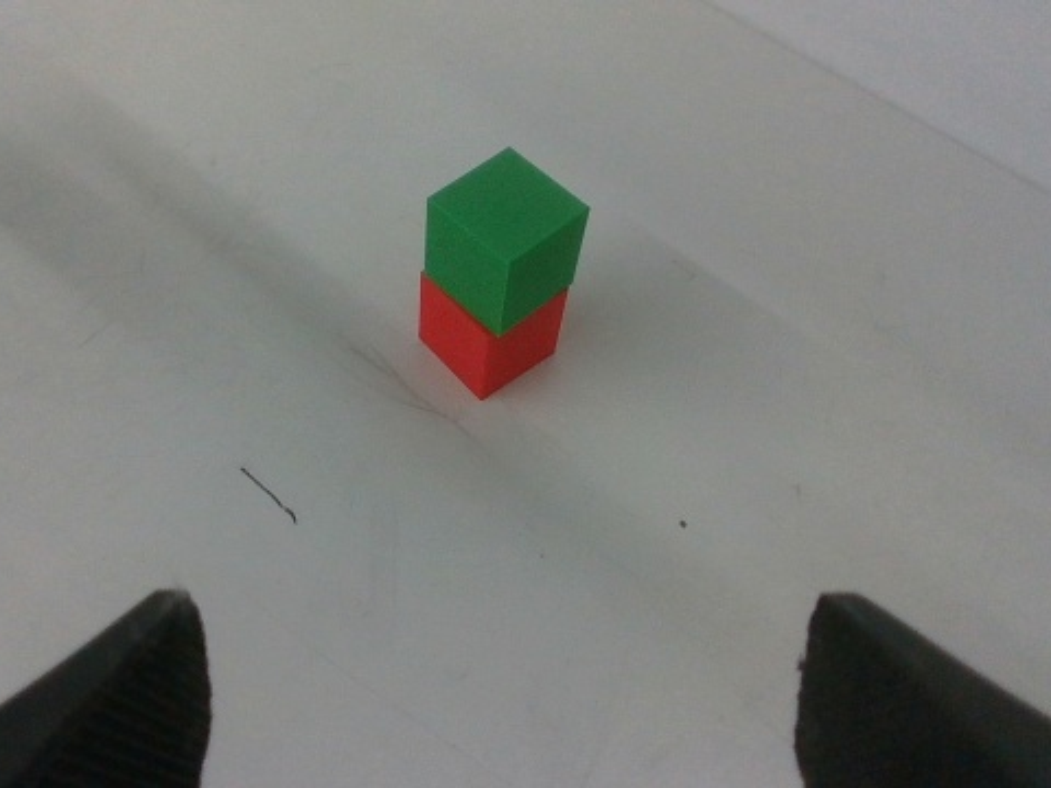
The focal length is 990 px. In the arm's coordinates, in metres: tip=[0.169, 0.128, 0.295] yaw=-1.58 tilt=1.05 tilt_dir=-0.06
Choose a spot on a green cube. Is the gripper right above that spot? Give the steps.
Green cube: at (506, 219)
Spot straight below the gripper: below the image
Gap right in the image ≈ 0.028 m
Gap up in the image ≈ 0.269 m
Image right, in the arm's axes = (cos(yaw), sin(yaw)) = (cos(-1.58), sin(-1.58)) = (-0.009, -1.000)
Image up, in the arm's axes = (-sin(yaw), cos(yaw)) = (1.000, -0.009)
Move = gap right · image right + gap up · image up = 0.028 · (-0.009, -1.000) + 0.269 · (1.000, -0.009) = (0.269, -0.030) m
New position = tip + move = (0.169, 0.128) + (0.269, -0.030) = (0.438, 0.098) m
Distance to move = √(0.269² + (-0.030)²) = 0.271 m
Lined up (within 0.02 m)? 0.271 ≥ 0.02, so no
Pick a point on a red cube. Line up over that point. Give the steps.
Red cube: at (487, 360)
Spot straight below the gripper: below the image
Gap right in the image ≈ 0.027 m
Gap up in the image ≈ 0.258 m
Image right, in the arm's axes = (cos(yaw), sin(yaw)) = (cos(-1.58), sin(-1.58)) = (-0.009, -1.000)
Image up, in the arm's axes = (-sin(yaw), cos(yaw)) = (1.000, -0.009)
Move = gap right · image right + gap up · image up = 0.027 · (-0.009, -1.000) + 0.258 · (1.000, -0.009) = (0.258, -0.029) m
New position = tip + move = (0.169, 0.128) + (0.258, -0.029) = (0.427, 0.099) m
Distance to move = √(0.258² + (-0.029)²) = 0.260 m
Lined up to begin with (within 0.02 m)? 0.260 ≥ 0.02, so no
